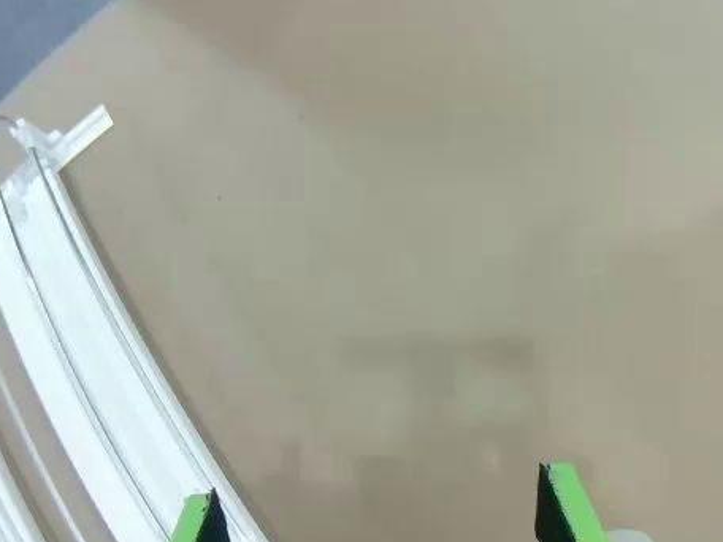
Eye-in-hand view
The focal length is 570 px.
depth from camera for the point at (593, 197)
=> 24.8cm.
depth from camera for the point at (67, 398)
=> 25.9cm.
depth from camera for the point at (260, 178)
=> 27.3cm.
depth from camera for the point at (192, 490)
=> 23.8cm.
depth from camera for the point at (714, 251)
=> 23.4cm.
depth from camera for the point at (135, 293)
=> 26.9cm.
